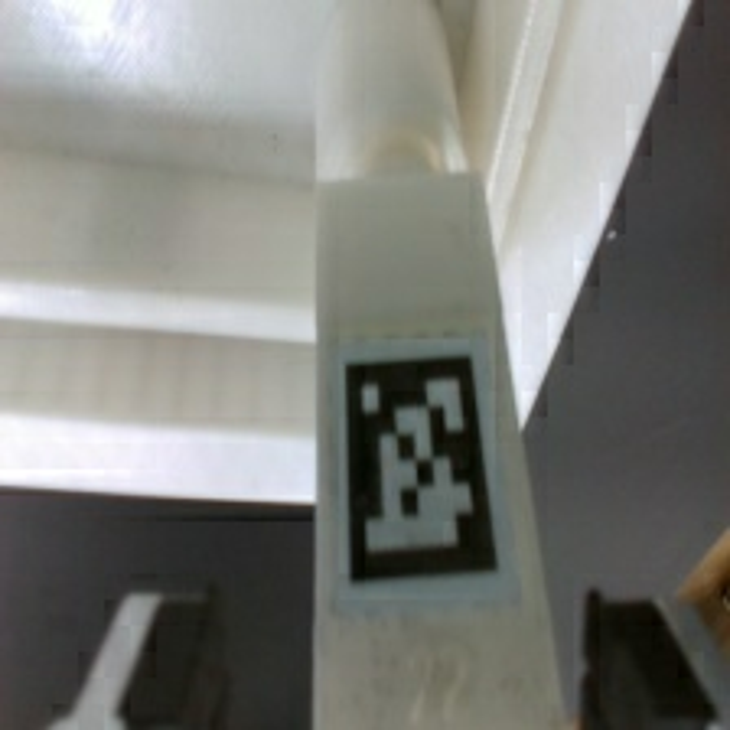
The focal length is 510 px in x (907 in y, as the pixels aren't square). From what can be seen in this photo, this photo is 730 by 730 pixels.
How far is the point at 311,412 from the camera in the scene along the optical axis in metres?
0.146

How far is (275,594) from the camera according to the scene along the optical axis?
249mm

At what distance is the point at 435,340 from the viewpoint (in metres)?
0.080

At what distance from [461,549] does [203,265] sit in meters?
0.077

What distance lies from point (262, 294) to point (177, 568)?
14.2 cm

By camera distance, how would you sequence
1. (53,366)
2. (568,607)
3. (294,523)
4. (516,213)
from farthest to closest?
(568,607)
(294,523)
(53,366)
(516,213)

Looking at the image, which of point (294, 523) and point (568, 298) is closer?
point (568, 298)

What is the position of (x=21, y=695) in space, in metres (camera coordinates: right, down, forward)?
(-0.193, 0.105, 0.283)

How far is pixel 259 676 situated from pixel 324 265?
0.241 metres

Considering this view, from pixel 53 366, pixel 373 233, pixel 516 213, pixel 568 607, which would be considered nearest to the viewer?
pixel 373 233

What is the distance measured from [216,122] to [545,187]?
0.255ft

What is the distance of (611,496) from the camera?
229 millimetres

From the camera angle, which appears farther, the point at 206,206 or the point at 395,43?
the point at 206,206

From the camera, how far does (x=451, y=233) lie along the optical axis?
0.086m

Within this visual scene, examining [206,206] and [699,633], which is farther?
[206,206]

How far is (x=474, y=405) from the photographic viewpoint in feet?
0.249

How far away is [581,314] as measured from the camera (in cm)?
17.3

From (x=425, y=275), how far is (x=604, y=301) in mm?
112

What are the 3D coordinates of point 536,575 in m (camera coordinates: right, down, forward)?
(0.022, 0.016, 0.068)

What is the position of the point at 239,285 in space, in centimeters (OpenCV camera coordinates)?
(-3.0, -1.0, 11.9)

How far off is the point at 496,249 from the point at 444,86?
25mm

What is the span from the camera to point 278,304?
4.69 inches

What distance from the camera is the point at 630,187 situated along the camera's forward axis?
150mm
